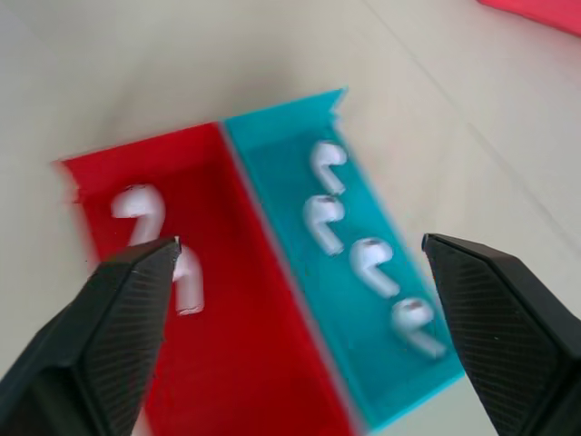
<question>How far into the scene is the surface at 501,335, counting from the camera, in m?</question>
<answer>0.069</answer>
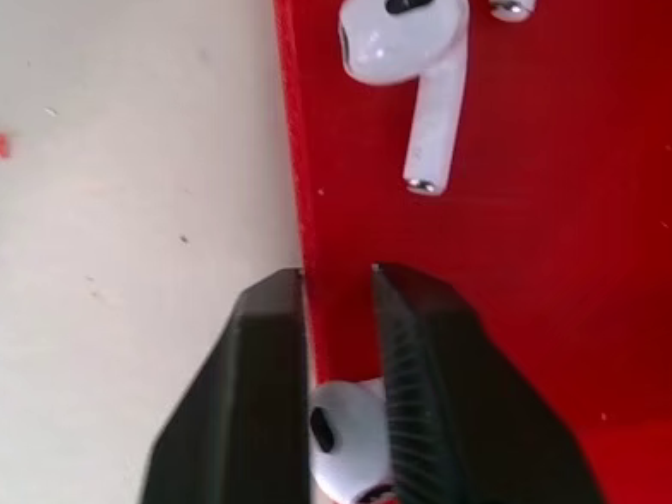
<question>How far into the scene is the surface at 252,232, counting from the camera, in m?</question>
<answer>0.119</answer>
